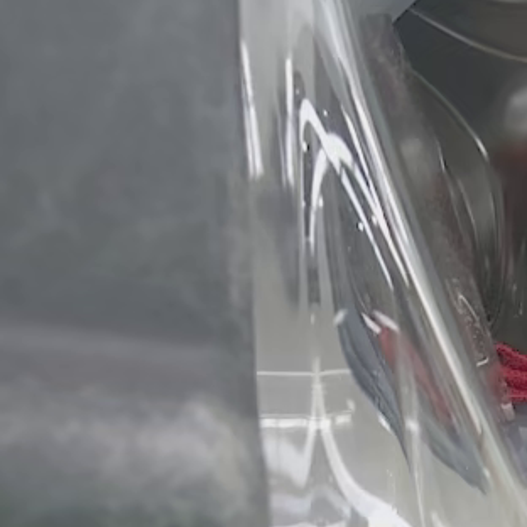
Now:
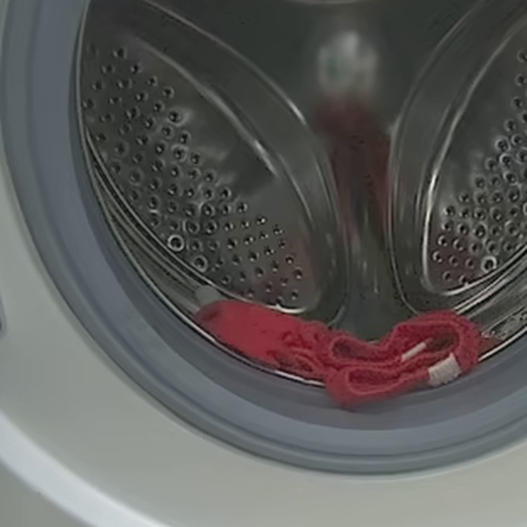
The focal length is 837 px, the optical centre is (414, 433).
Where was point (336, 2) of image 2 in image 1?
out of view
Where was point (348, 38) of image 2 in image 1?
out of view
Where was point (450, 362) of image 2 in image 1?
out of view
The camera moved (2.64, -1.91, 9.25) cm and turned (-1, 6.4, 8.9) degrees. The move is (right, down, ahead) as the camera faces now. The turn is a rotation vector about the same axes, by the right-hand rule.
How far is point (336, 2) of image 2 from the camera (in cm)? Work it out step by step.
Match in image 1: out of view, so can't triangulate
Estimated depth ≈ 61.5 cm
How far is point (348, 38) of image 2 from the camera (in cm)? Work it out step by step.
Match in image 1: out of view, so can't triangulate
Estimated depth ≈ 63.8 cm
